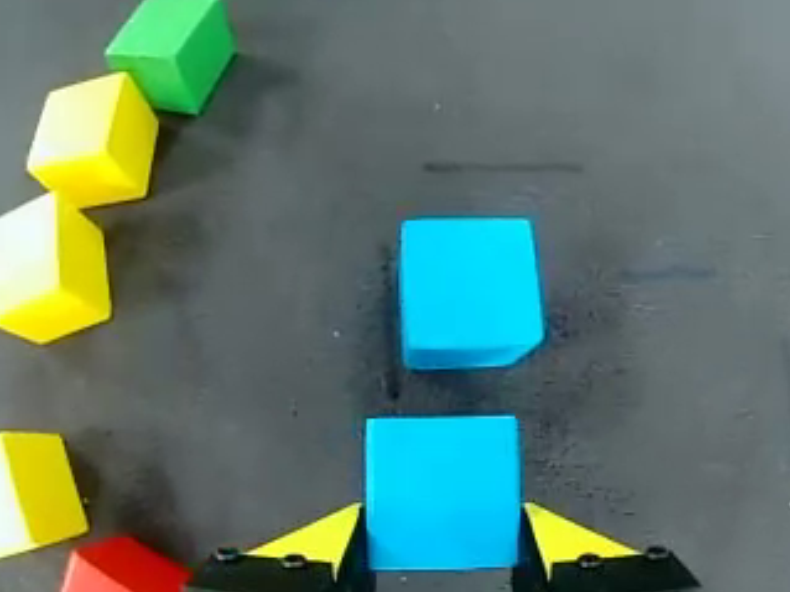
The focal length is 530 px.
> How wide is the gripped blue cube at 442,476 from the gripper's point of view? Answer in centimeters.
Approximately 2.9 cm.
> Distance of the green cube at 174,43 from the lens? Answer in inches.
I'd say 4.8 in.
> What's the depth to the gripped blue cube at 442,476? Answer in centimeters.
It's roughly 9.5 cm from the lens.
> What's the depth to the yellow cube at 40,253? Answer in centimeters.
Maybe 10.2 cm.
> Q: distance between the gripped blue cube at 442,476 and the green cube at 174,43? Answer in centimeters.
About 14.2 cm, straight-line.
